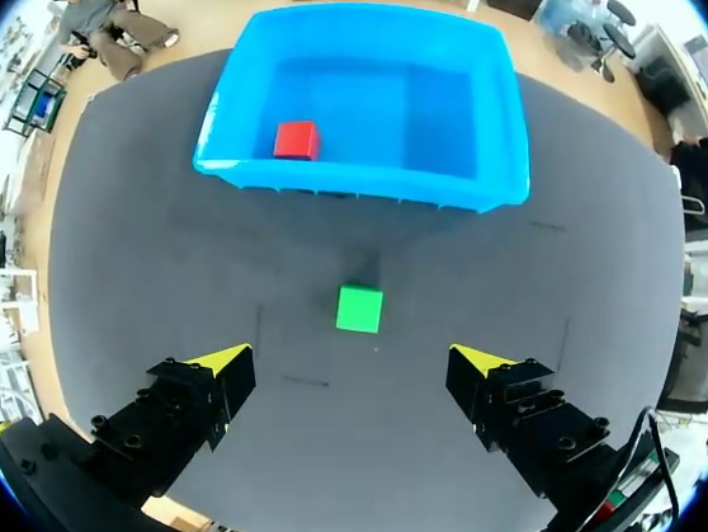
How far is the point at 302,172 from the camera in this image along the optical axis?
5.85 inches

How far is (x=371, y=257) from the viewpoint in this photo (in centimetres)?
21.6

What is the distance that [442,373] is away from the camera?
0.213 metres

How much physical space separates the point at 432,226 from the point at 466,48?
177 mm

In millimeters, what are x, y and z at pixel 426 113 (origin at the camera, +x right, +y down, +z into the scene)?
(66, -139, 211)

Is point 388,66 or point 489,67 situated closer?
point 489,67

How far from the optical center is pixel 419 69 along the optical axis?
20.9 cm

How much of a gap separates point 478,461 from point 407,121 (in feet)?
1.157

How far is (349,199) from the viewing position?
217 millimetres

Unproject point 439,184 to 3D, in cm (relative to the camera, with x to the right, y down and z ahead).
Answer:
(4.9, -4.6, 14.4)

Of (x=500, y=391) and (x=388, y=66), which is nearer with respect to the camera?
(x=500, y=391)

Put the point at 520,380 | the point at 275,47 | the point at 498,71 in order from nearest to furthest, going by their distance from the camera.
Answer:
the point at 520,380 → the point at 498,71 → the point at 275,47

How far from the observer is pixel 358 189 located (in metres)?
0.196

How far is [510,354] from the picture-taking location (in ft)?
0.689

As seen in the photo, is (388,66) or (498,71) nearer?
(498,71)

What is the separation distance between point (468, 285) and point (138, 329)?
34.5 cm

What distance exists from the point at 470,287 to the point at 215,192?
245 millimetres

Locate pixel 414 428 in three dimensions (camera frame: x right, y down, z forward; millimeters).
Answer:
(55, 152, 214)

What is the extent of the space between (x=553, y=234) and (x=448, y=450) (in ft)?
0.781

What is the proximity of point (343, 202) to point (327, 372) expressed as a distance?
0.144 metres

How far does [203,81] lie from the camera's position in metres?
0.228

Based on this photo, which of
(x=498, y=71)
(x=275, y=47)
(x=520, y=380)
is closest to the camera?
(x=520, y=380)

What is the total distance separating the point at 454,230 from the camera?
8.39 inches
